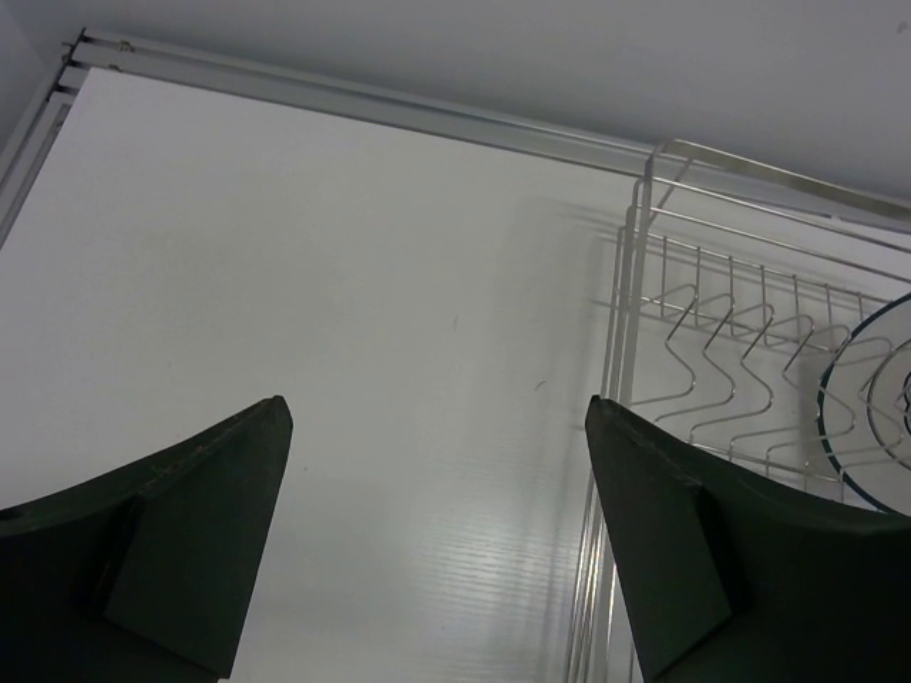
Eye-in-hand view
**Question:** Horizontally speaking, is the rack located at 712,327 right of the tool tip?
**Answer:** Yes

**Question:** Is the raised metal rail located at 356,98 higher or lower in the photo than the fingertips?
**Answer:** Higher

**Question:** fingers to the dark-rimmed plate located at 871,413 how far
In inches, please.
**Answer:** About 16.6 inches

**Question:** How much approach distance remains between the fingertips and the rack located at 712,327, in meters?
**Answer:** About 0.230 meters

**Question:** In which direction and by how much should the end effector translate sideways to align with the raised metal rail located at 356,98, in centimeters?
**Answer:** Left by 8.5 centimeters

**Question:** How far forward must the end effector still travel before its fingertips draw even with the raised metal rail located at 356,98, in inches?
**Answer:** About 16.4 inches

